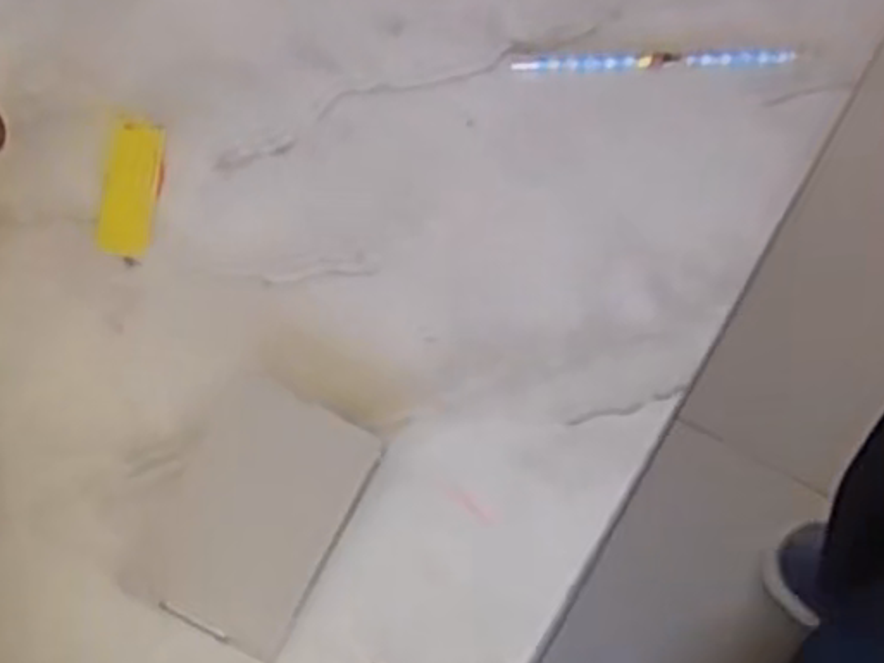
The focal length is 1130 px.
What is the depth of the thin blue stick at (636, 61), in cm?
65.3
